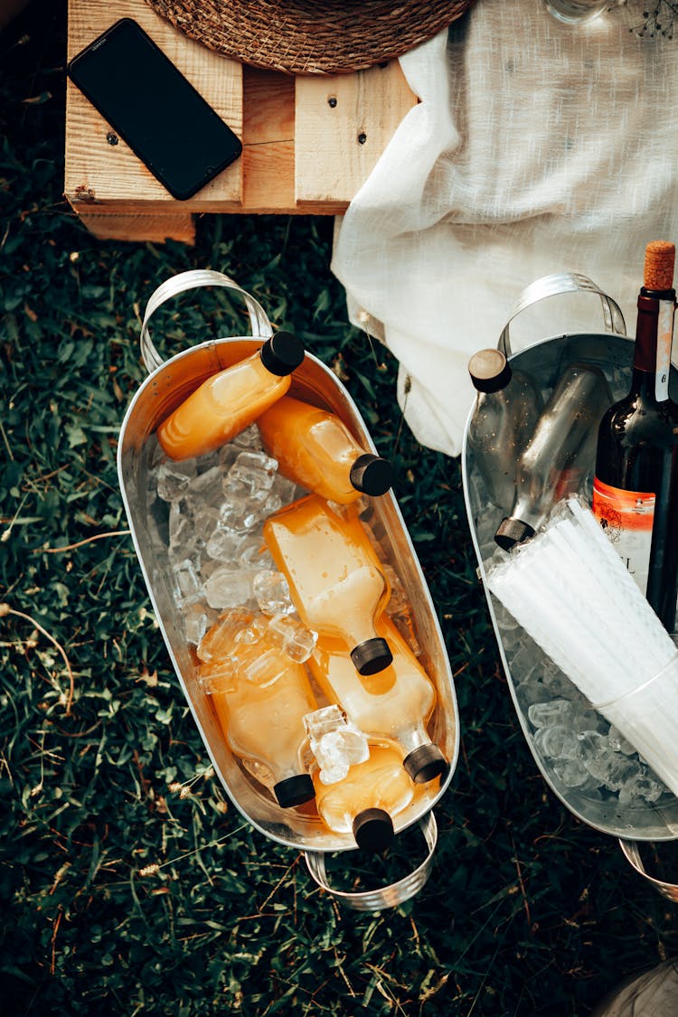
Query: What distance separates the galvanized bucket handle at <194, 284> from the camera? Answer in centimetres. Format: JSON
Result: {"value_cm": 105.3}
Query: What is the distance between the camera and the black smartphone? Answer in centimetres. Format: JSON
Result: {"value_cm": 112.7}
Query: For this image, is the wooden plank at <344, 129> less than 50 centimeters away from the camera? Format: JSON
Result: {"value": false}
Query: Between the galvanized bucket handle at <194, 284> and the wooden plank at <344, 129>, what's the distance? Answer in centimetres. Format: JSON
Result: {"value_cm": 20.7}
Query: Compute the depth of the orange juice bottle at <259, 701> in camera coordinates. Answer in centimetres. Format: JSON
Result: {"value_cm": 111.6}
